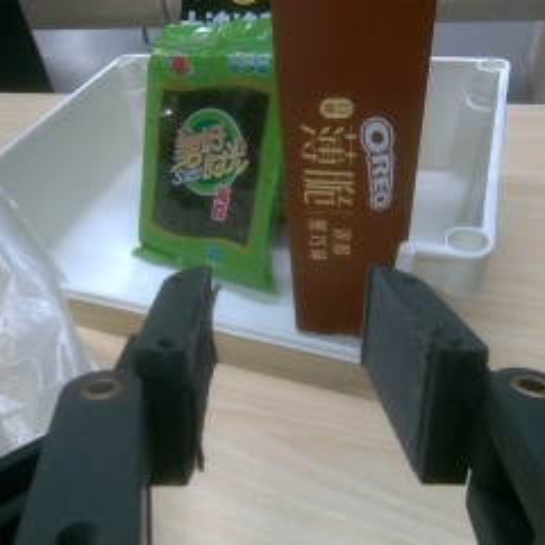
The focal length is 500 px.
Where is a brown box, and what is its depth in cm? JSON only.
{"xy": [353, 46], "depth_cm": 16.5}
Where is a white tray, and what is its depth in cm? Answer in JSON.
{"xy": [66, 171], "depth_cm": 36.7}
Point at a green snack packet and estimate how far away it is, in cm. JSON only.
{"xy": [214, 139], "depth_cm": 29.3}
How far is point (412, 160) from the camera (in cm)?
18.9
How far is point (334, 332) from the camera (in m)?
0.269
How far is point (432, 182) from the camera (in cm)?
35.8
